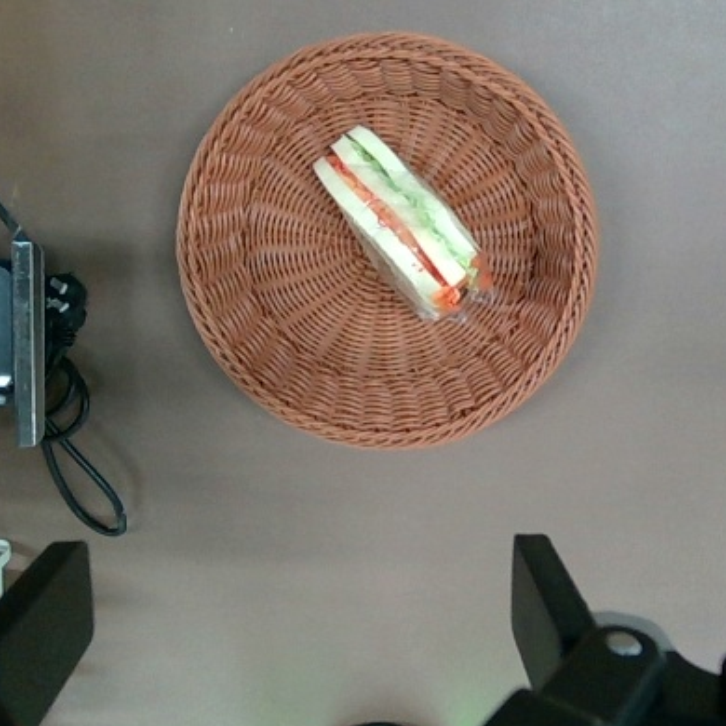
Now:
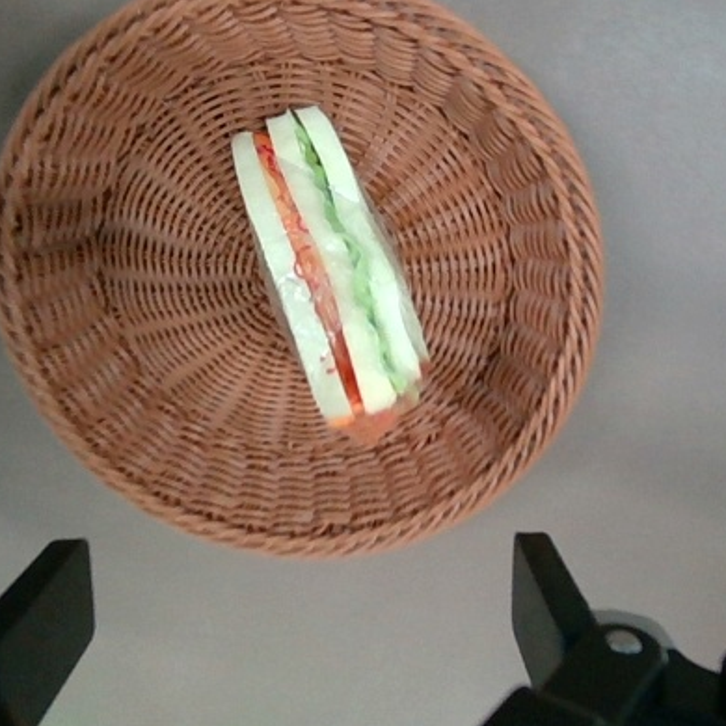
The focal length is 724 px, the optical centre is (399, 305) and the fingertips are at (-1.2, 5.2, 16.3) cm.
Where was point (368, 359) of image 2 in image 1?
[441, 255]
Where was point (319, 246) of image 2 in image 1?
[389, 204]
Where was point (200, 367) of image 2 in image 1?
[338, 333]
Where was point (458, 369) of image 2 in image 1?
[514, 274]
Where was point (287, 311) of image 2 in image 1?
[382, 247]
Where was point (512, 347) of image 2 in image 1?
[545, 243]
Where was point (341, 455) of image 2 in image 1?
[454, 366]
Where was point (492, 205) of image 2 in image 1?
[496, 151]
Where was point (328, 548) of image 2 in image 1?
[466, 425]
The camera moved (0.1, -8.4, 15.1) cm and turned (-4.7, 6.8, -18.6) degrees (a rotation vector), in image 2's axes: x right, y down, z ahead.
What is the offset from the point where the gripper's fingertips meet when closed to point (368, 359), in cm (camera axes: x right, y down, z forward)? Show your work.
Same point in image 1: (441, 255)
Lens distortion: small
With the camera's turn undone = (441, 255) rotated by (4.7, -6.8, 18.6) degrees = (380, 198)
Disparity in y = 198 - 359 = -161 px
Pixels from centre = 198 - 305 = -107 px
Depth = (focal length · move down - pixels from centre · move ahead) / disparity = (724 · (-8.4) - (-107) · 15.1) / (-161) = (-6081.6 - (-1615.7)) / (-161) = -4465.9 / (-161) = 27.7 cm
Right of the camera = (x - centre x) · depth / focal length = (368 - 399) · 27.7 / 724 = -1.2 cm
Down from the camera = (y - centre y) · depth / focal length = (359 - 305) · 27.7 / 724 = 2.1 cm
From the fingertips = (right, down, depth) - fingertips = (-1.2, 2.1, 27.7) - (-1.2, 5.2, 16.3) = (0.0, -3.1, 11.4) cm
Between the fingers? no
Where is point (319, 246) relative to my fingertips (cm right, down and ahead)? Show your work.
Same point in image 1: (389, 204)
Lens distortion: small
With the camera's turn undone = (389, 204) rotated by (4.7, -6.8, 18.6) degrees = (347, 131)
Disparity in y = 131 - 246 = -115 px
Pixels from centre = 131 - 305 = -174 px
Depth = (focal length · move down - pixels from centre · move ahead) / disparity = (724 · (-8.4) - (-174) · 15.1) / (-115) = (-6081.6 - (-2627.4)) / (-115) = -3454.2 / (-115) = 30.0 cm
Right of the camera = (x - centre x) · depth / focal length = (319 - 399) · 30.0 / 724 = -3.3 cm
Down from the camera = (y - centre y) · depth / focal length = (246 - 305) · 30.0 / 724 = -2.4 cm
From the fingertips = (right, down, depth) - fingertips = (-3.3, -2.4, 30.0) - (-1.2, 5.2, 16.3) = (-2.1, -7.6, 13.7) cm
Between the fingers? no
